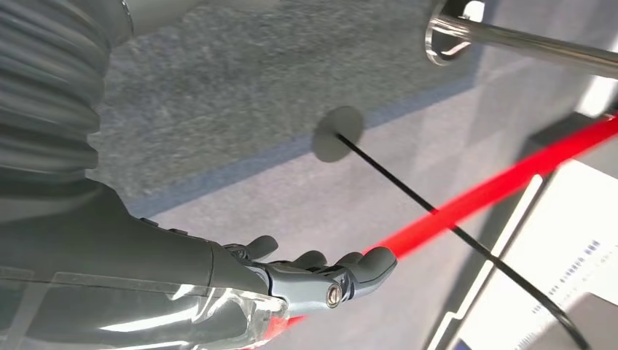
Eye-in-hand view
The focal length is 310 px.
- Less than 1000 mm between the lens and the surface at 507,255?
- No
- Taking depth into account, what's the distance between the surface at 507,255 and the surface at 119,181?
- Approx. 3165 mm
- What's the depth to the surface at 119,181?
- Approx. 971 mm
